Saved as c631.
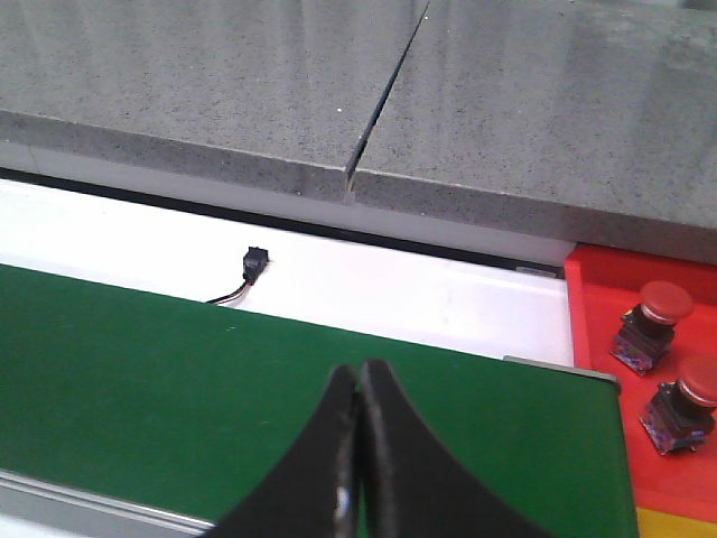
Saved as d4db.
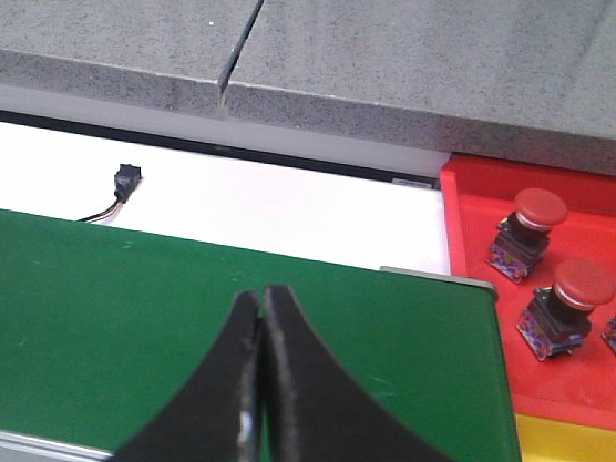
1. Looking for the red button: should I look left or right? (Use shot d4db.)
right
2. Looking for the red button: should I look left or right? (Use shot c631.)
right
